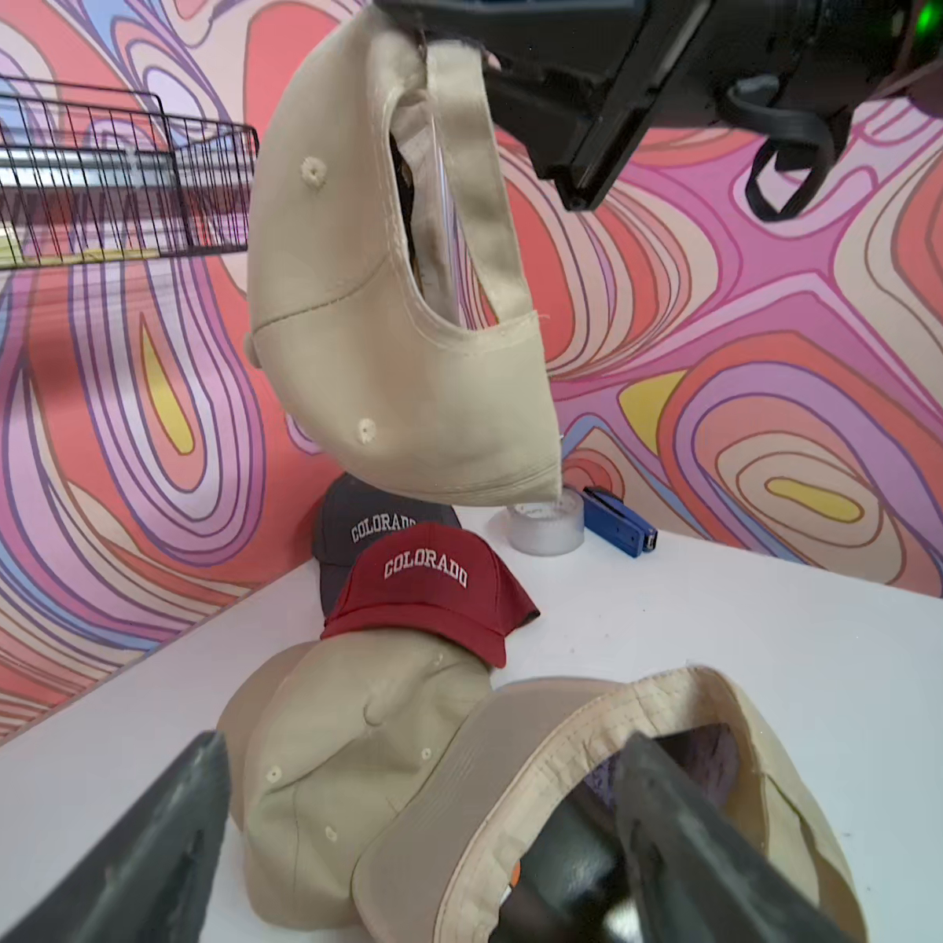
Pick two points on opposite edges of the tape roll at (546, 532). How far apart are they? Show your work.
True span ≈ 9.0 cm
Edges: (509, 524), (583, 520)
Apparent span = √((583 - 509)² + (524 - 520)²) = 74 px
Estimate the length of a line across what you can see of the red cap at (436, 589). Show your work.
True span ≈ 19.2 cm
Edges: (349, 575), (535, 606)
Apparent span = √((535 - 349)² + (606 - 575)²) = 189 px
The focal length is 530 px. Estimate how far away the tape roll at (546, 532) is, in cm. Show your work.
Distance from the camera = focal length × true span / apparent span = 530 × 9.0 / 74 = 64.5 cm
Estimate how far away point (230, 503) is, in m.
0.664
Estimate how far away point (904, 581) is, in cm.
58.6
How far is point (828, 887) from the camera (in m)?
0.197
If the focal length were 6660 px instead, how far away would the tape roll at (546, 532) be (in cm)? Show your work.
Distance from the camera = focal length × true span / apparent span = 6660 × 9.0 / 74 = 810.0 cm
